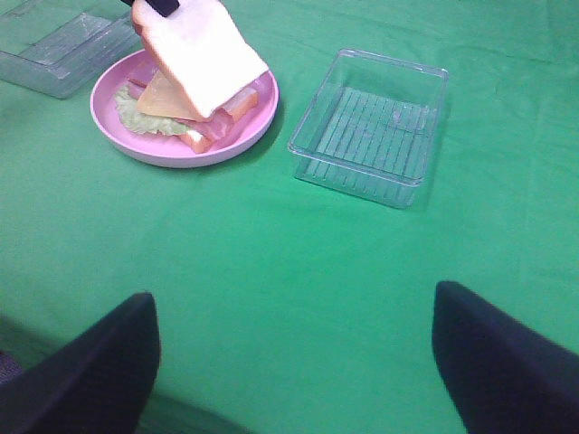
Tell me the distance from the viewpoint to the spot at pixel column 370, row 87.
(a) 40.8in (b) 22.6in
(b)

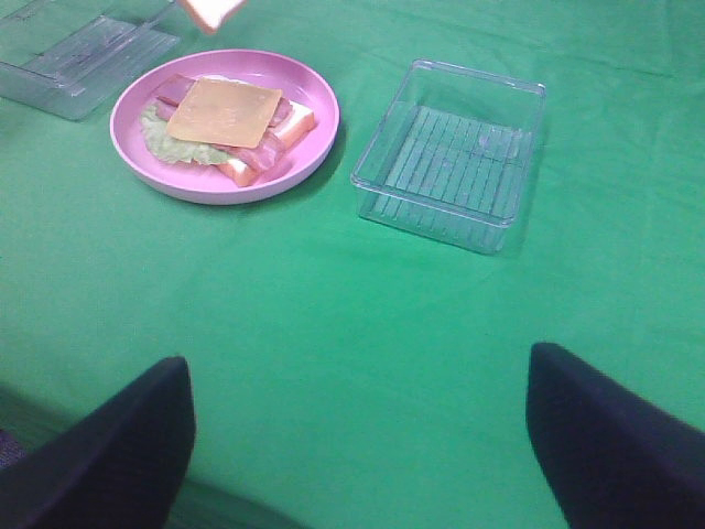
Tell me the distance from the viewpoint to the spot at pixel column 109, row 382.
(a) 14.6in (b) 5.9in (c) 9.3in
(a)

